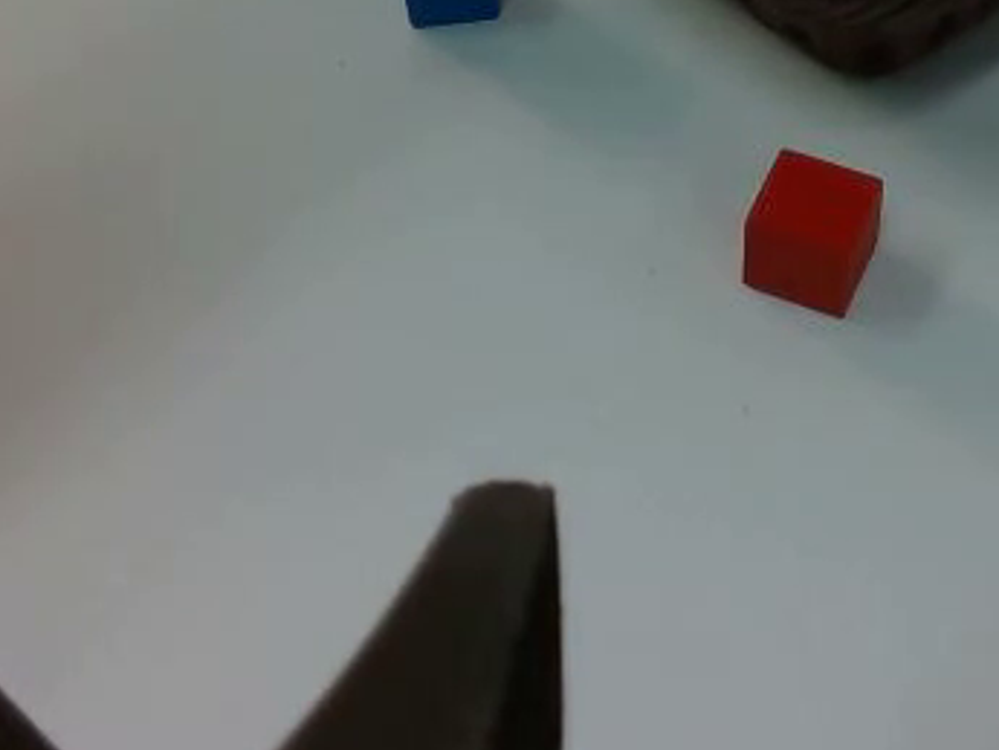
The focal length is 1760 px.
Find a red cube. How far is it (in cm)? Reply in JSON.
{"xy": [815, 221], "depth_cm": 45.8}
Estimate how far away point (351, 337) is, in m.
0.472
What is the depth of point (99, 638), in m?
0.418
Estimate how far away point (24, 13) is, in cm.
55.8
